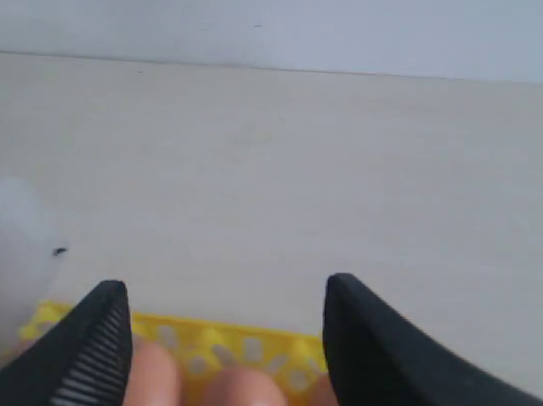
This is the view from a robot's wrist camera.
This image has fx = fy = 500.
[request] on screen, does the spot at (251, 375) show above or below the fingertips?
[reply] Below.
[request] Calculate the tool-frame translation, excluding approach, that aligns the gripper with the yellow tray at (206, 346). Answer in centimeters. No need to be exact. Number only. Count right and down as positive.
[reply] -1, 10
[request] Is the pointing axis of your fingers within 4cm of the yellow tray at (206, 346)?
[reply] No.
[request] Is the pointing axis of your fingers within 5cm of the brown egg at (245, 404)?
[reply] No.
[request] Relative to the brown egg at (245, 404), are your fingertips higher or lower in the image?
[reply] Higher.
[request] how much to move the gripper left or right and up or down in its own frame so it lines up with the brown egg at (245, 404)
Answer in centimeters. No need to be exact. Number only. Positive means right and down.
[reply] 1, 8
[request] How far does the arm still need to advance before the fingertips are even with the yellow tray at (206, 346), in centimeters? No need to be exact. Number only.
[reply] 12
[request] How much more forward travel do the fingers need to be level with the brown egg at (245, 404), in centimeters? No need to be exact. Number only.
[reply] 6
